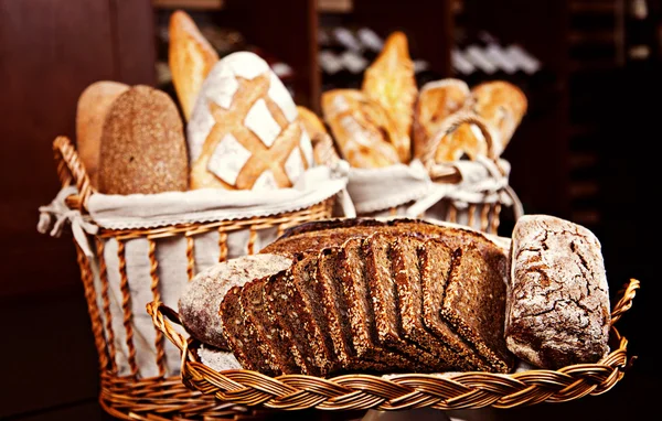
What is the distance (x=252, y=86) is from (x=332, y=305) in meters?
0.55

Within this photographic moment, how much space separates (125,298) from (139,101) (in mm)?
314

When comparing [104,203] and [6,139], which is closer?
[104,203]

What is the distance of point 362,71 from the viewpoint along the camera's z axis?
331cm

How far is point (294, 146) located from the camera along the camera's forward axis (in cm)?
115

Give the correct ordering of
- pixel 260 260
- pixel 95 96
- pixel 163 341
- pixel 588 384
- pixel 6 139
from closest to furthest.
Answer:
pixel 588 384 → pixel 260 260 → pixel 163 341 → pixel 95 96 → pixel 6 139

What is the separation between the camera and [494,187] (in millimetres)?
1251

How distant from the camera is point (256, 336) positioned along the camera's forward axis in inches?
28.1

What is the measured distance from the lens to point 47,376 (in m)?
1.08

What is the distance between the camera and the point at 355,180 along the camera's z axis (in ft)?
4.00

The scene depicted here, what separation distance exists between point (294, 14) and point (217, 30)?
0.37 metres

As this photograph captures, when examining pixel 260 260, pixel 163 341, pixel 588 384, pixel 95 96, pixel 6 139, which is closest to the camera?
pixel 588 384

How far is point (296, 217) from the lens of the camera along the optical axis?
3.41ft

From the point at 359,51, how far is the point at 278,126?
2.37 meters

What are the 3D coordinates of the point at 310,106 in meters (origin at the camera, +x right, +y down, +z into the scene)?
(-0.09, -0.48, 3.07)

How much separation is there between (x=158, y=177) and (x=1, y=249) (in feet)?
2.49

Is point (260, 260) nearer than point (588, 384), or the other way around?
point (588, 384)

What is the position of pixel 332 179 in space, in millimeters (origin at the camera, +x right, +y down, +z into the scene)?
(3, -53, 1137)

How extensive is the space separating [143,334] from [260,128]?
383 millimetres

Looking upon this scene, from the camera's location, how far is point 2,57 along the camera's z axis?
1596mm

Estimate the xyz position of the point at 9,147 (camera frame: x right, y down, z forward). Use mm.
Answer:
(-768, -151, 1597)

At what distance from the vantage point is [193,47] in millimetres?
1363
